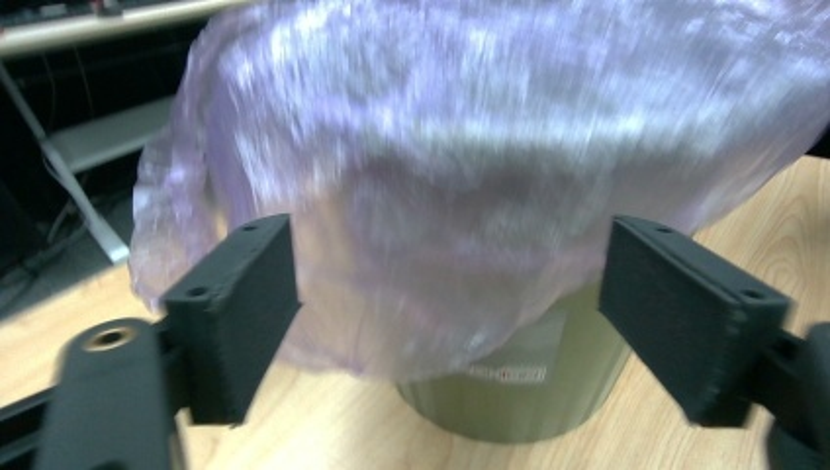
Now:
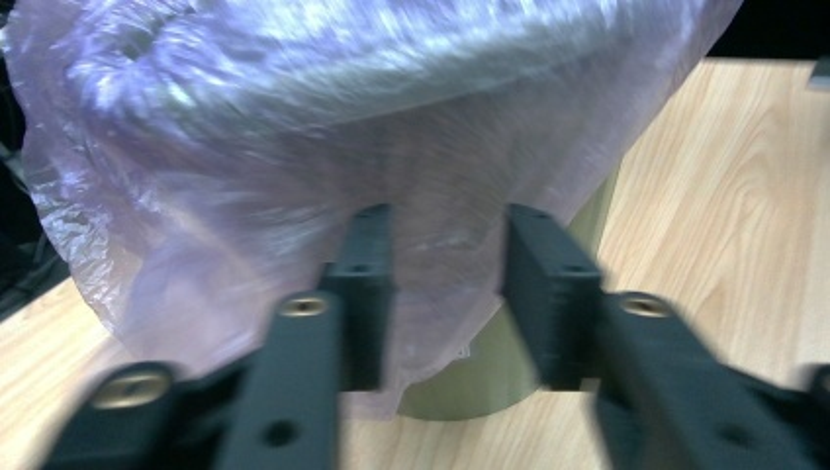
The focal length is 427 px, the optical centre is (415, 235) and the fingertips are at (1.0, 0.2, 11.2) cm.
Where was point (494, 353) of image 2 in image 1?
[559, 383]
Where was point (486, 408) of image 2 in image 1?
[536, 434]
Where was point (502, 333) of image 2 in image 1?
[574, 364]
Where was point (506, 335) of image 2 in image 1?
[576, 366]
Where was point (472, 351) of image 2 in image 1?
[546, 376]
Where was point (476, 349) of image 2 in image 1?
[550, 375]
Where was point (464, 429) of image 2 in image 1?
[512, 453]
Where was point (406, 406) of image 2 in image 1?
[452, 420]
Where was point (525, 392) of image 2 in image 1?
[571, 425]
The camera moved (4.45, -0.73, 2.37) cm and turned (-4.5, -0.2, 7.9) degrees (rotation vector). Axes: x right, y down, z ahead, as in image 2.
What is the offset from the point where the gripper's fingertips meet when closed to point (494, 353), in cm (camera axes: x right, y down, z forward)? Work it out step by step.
In image 1: (559, 383)
Lens distortion: small
With the camera's turn undone = (559, 383) rotated by (4.5, 0.2, -7.9) degrees = (574, 326)
Parallax in x = 574 - 494 = 80 px
Pixels from centre = 574 - 415 = 159 px
Depth = (focal length × move right - pixels from centre × move ahead) / parallax = (427 × 4.45 - 159 × 2.37) / 80 = (1900.15 - 376.83) / 80 = 1523.32 / 80 = 19.0 cm
Right of the camera = (x - centre x) × depth / focal length = (494 - 415) × 19.0 / 427 = 3.5 cm
Down from the camera = (y - centre y) × depth / focal length = (353 - 235) × 19.0 / 427 = 5.3 cm
From the fingertips = (right, down, depth) - fingertips = (3.5, 5.3, 19.0) - (1.0, 0.2, 11.2) = (2.5, 5.1, 7.8) cm
Would closing now pinch that exact spot? no
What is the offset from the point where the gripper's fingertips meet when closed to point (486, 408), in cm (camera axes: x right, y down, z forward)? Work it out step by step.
In image 1: (536, 434)
Lens distortion: small
With the camera's turn undone = (536, 434) rotated by (4.5, 0.2, -7.9) degrees = (557, 377)
Parallax in x = 557 - 486 = 71 px
Pixels from centre = 557 - 415 = 142 px
Depth = (focal length × move right - pixels from centre × move ahead) / parallax = (427 × 4.45 - 142 × 2.37) / 71 = (1900.15 - 336.54) / 71 = 1563.61 / 71 = 22.0 cm
Right of the camera = (x - centre x) × depth / focal length = (486 - 415) × 22.0 / 427 = 3.7 cm
Down from the camera = (y - centre y) × depth / focal length = (408 - 235) × 22.0 / 427 = 8.9 cm
From the fingertips = (right, down, depth) - fingertips = (3.7, 8.9, 22.0) - (1.0, 0.2, 11.2) = (2.7, 8.7, 10.8) cm
Would closing now pinch that exact spot? no
